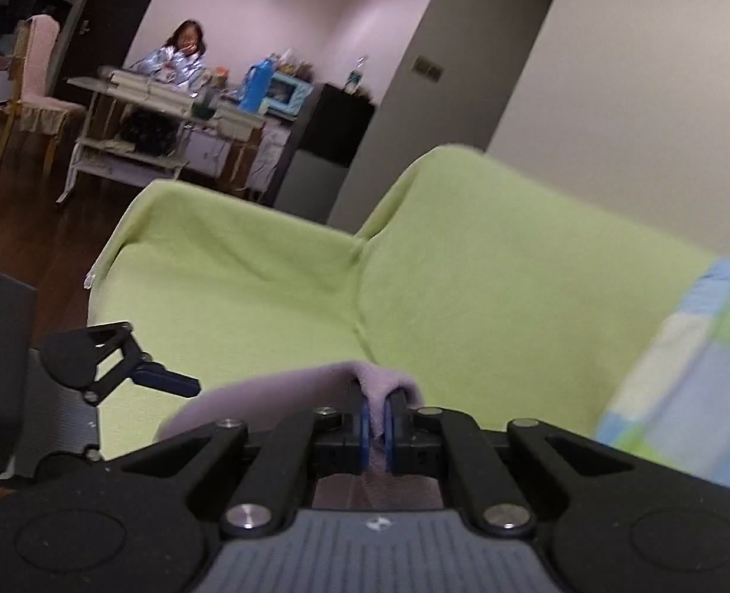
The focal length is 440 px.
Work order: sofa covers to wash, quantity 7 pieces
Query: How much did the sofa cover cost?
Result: The photo can't tell that.
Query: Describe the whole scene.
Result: The tilted view shows a room with a dark wood floor, pale walls and a sofa draped in light green fabric. In the foreground, a black gripper pinches a light purple cloth, and a patterned blue, green and white fabric lies at the right. In the background, a person is at a cluttered table with a hand near their face, close to a blue jug and a dark fridge-like appliance.
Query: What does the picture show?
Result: A black gripper holds a light purple cloth in front of a sofa with a green cover, with a person at a table in the background.
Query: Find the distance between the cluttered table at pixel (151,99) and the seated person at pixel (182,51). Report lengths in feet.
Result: 2.9 ft
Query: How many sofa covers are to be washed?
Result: 7 pieces
